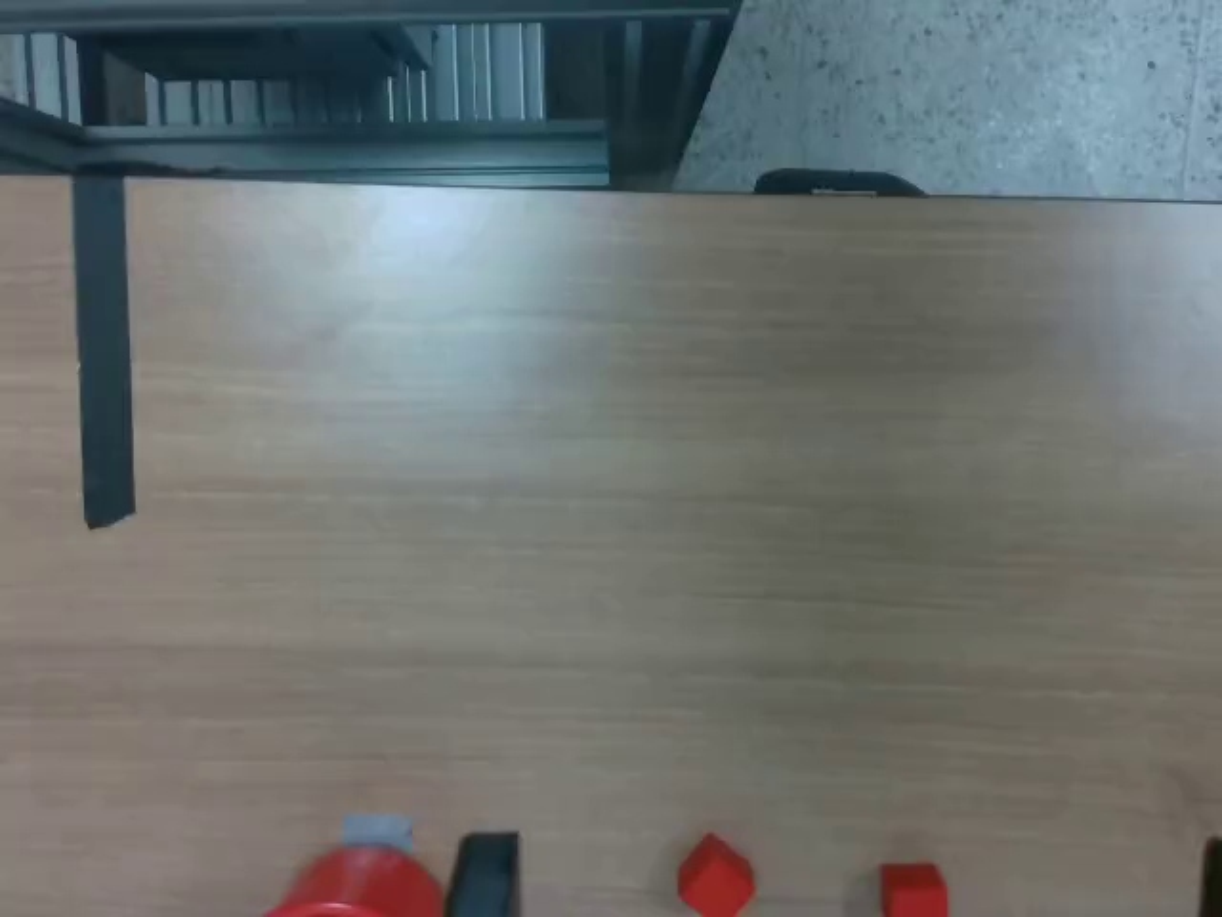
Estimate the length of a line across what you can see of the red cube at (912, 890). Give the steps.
Actual span ≈ 2.7 cm
Opposite edges: (883, 890), (946, 890)
Apparent span = 946 - 883 = 63 px
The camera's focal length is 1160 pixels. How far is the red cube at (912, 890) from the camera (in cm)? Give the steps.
Distance from the camera = focal length · actual span / apparent span = 1160 · 2.7 / 63 = 49.7 cm
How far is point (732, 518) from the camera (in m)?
0.535
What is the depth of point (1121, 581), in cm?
53.7
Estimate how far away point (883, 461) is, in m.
0.531
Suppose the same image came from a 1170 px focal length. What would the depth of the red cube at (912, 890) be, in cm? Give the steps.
Distance from the camera = focal length · actual span / apparent span = 1170 · 2.7 / 63 = 50.1 cm
